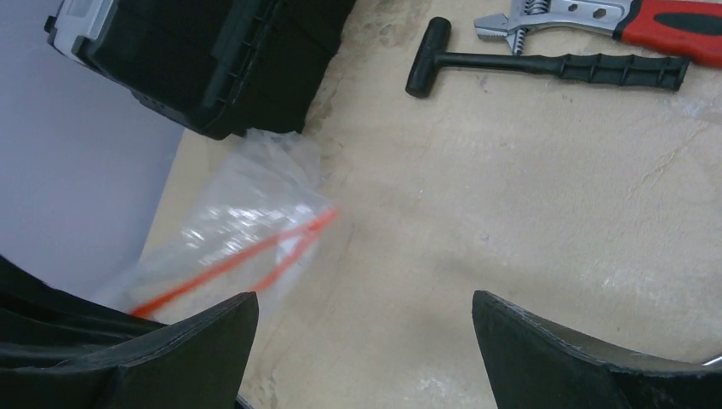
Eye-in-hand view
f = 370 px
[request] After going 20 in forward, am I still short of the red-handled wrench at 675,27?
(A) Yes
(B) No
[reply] B
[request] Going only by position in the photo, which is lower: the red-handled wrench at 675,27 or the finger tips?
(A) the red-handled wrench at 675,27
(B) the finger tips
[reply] B
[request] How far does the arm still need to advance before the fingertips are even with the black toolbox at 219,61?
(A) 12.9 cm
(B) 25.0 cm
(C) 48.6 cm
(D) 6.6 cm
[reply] B
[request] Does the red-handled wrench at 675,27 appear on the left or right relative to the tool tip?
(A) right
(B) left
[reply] A
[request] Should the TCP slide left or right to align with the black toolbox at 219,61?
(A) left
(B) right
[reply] A
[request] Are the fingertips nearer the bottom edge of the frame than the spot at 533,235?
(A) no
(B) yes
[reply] B
